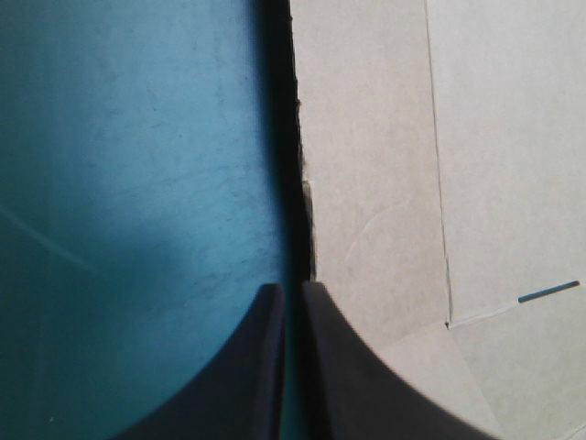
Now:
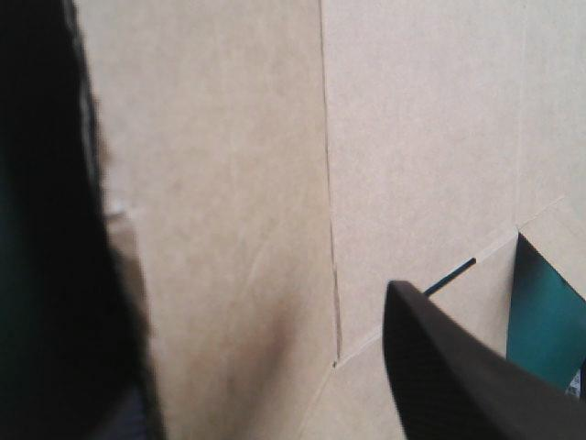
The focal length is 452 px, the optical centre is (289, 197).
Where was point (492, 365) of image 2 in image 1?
on the gripper
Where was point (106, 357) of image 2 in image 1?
on the gripper
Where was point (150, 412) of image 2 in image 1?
on the gripper
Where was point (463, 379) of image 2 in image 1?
on the gripper
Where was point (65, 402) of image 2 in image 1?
on the gripper
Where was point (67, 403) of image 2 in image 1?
on the gripper
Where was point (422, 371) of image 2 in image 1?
on the gripper
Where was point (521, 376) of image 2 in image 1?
on the gripper
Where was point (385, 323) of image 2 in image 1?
on the gripper
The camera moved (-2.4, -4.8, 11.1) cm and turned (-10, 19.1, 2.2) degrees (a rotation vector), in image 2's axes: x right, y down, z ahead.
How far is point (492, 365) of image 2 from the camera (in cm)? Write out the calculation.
Same point in image 1: it moves with the camera, so can't triangulate
Depth by eye ≈ 7.8 cm
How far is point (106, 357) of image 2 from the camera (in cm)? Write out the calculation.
Same point in image 1: it moves with the camera, so can't triangulate
Depth by eye ≈ 8.3 cm
